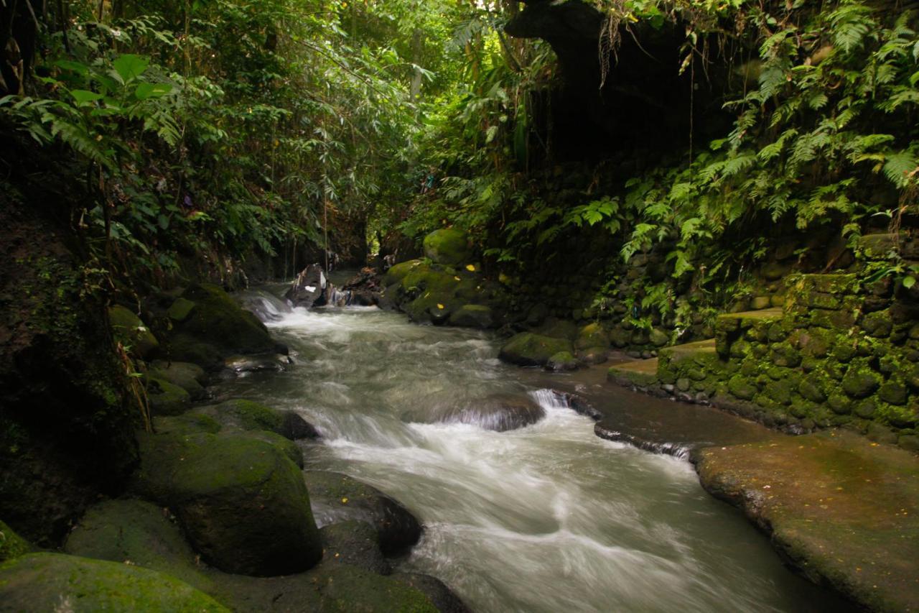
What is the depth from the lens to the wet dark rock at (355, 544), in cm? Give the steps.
Opposite edges: (322, 548), (389, 563)
Physical size across the line of sight ≈ 35.5 cm
Apparent size = √((389 − 322)² + (563 − 548)²) = 69 px
Focal length ≈ 520 px
Depth = focal length × physical size ÷ apparent size = 520 × 35.5 ÷ 69 = 267.5 cm
